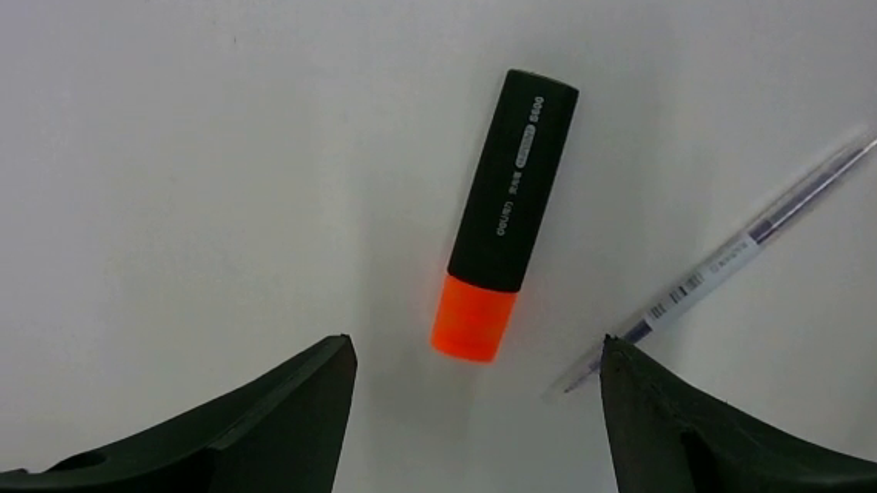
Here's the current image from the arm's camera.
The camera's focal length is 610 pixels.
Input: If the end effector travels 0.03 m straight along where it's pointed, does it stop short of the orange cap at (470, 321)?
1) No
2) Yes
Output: 2) Yes
